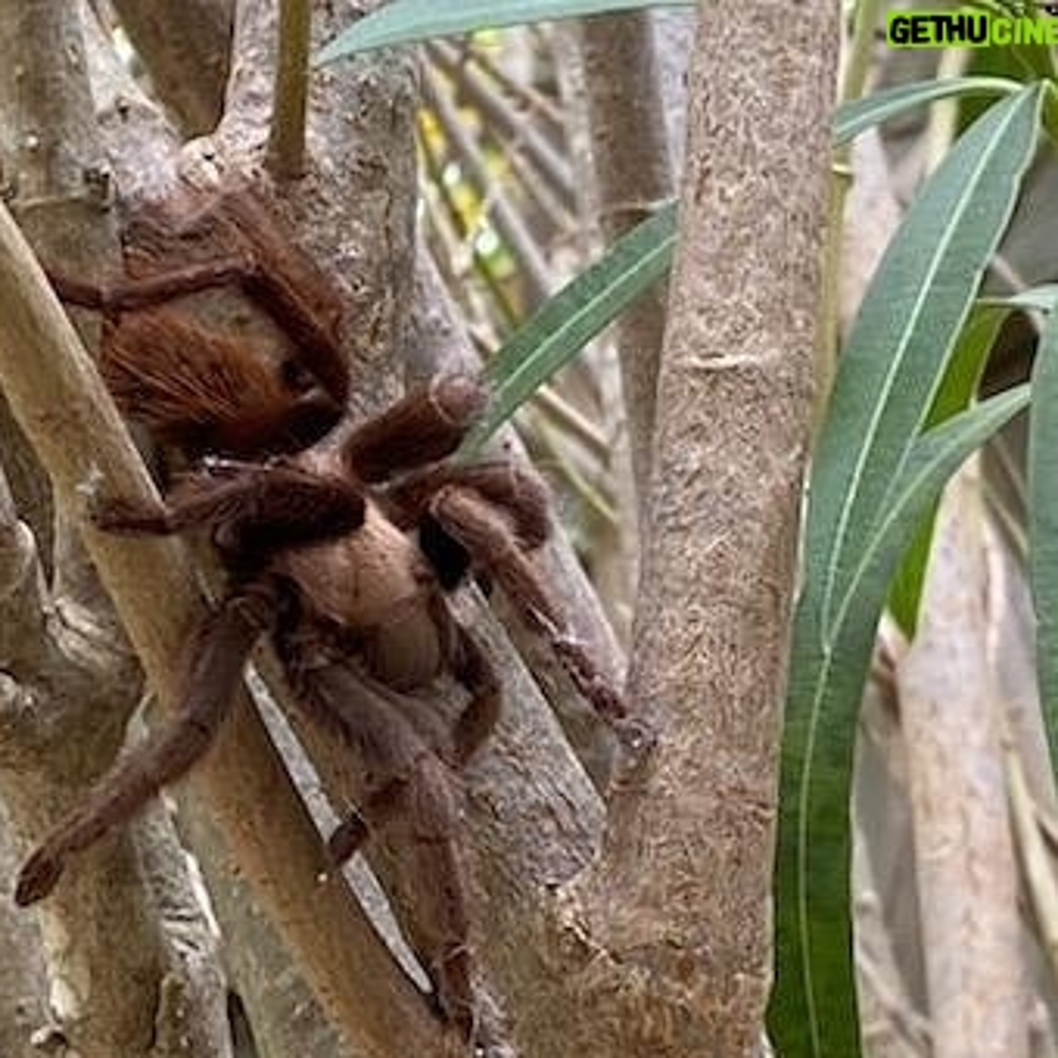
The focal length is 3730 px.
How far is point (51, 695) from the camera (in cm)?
47.4
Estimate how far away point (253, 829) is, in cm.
45.3
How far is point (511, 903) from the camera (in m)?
0.461
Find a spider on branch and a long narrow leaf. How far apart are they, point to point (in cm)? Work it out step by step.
Spider on branch: at (322, 552), depth ≈ 50.8 cm
Long narrow leaf: at (854, 605), depth ≈ 51.4 cm
Gap in the image plane ≈ 7.4 cm
Depth gap = 51.4 − 50.8 = 0.6 cm
Straight-line distance = √(gap in the image plane² + depth gap²) = √(7.4² + 0.6²) = 7.4 cm
